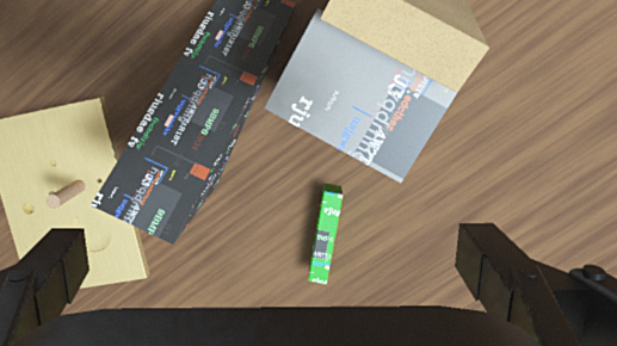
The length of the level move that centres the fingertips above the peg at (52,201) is 19.0 centimeters.
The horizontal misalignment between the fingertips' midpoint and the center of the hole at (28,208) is 23.9 centimeters.
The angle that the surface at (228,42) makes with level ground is 40°.
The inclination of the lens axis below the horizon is 76°.
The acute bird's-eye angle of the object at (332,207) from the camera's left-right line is 81°.
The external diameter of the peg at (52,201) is 1.1 centimeters.
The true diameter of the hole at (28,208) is 1.0 centimeters.
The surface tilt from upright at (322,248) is 90°.
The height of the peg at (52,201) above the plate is 4.3 centimeters.
